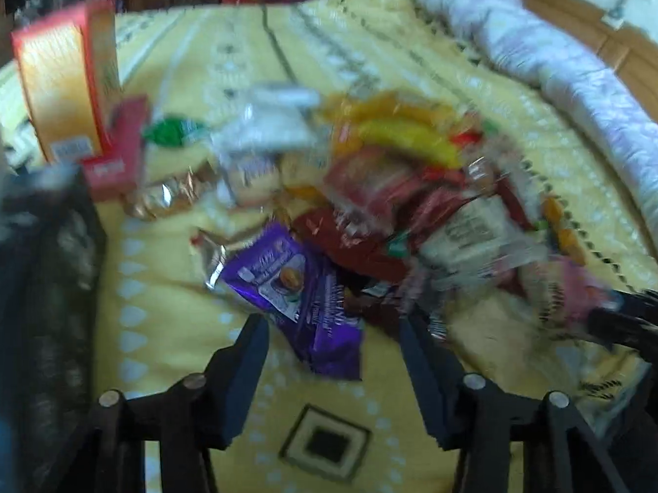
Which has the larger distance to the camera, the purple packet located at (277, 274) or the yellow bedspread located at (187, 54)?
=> the yellow bedspread
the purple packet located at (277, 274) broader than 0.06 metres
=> nope
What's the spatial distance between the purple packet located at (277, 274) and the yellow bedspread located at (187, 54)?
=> 0.480 metres
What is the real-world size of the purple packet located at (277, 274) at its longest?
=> 0.092 metres
